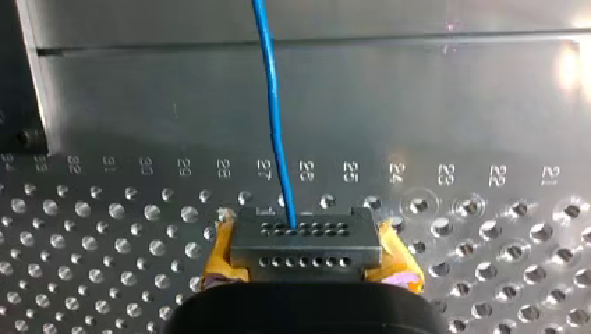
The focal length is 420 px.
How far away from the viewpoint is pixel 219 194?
0.203 m

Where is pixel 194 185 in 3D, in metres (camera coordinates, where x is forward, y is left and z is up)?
(0.204, 0.050, -0.003)

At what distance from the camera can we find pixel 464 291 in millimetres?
193

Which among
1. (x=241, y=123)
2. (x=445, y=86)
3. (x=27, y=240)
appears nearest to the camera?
(x=445, y=86)

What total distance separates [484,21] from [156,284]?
199 millimetres

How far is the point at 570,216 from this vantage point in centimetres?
17.4

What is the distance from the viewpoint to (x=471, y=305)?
0.195 metres

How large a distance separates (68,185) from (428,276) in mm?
186

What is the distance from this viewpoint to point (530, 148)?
169 mm

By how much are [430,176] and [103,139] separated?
155 mm

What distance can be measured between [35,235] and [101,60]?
11.0 cm

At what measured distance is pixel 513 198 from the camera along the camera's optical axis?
0.577 ft

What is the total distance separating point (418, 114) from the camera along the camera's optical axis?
0.173 metres

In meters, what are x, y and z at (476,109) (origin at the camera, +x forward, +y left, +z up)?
(0.168, -0.071, 0.028)

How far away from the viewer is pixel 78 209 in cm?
22.3

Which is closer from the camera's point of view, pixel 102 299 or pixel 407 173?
pixel 407 173

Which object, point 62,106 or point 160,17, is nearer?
point 160,17

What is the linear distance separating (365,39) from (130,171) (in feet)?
0.423

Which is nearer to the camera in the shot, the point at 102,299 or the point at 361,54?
the point at 361,54

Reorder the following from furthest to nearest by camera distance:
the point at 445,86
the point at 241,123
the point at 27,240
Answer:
the point at 27,240, the point at 241,123, the point at 445,86

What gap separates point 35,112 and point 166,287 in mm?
109

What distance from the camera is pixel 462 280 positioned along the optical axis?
0.629 ft

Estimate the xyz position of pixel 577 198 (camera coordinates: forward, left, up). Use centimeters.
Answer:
(17.1, -11.4, -0.8)
